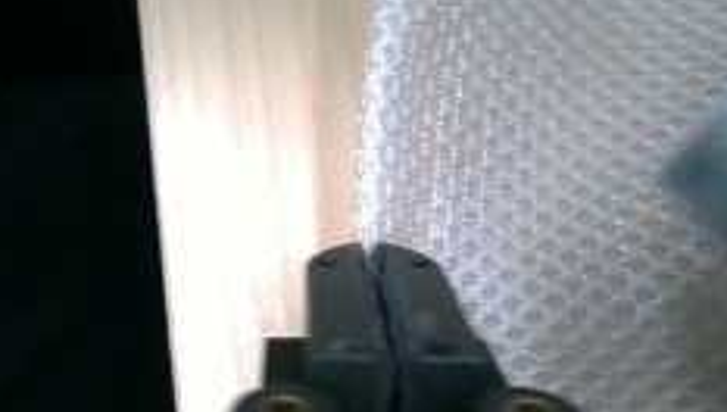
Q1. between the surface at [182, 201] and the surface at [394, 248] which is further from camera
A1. the surface at [182, 201]

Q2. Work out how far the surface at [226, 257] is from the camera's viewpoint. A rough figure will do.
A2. approximately 12cm

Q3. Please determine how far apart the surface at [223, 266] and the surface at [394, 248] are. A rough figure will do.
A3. approximately 3cm

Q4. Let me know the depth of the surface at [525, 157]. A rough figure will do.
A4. approximately 12cm

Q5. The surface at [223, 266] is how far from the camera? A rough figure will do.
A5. approximately 12cm

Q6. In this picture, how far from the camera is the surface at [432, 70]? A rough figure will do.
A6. approximately 12cm

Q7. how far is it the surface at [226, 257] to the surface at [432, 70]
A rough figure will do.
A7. approximately 5cm

